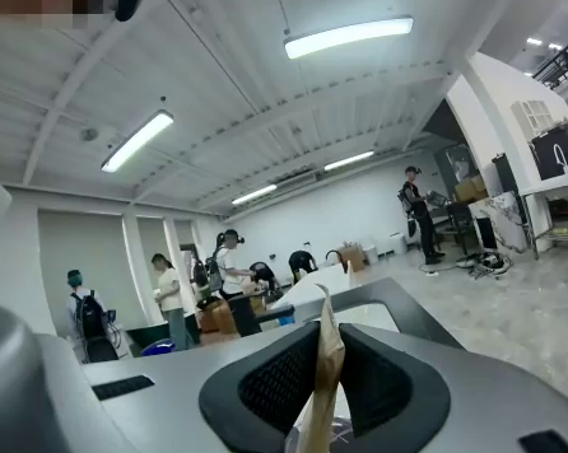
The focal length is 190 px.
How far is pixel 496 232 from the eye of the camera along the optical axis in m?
1.372

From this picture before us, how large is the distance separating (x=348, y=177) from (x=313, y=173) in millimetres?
873

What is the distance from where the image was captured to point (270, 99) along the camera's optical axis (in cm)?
225.7

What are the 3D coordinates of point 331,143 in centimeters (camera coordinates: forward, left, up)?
(378.3, -95.3, 177.6)

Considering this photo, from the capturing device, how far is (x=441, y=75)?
172.4 cm

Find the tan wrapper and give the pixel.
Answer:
(322,391)

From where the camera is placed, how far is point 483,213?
1541 mm

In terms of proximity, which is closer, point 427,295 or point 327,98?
point 427,295

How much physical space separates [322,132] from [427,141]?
3069 mm

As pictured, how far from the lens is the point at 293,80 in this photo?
6.565 ft

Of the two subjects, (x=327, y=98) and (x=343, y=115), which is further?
(x=343, y=115)

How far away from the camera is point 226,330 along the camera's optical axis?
3.048 meters

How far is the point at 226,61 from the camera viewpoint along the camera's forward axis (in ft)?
5.160

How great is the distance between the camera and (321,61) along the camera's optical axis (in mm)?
1766

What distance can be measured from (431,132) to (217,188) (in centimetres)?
514.3

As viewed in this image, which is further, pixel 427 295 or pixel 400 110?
pixel 400 110

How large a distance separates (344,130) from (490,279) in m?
3.408

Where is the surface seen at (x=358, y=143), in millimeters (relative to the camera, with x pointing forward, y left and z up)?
(3785, -1565, 1853)
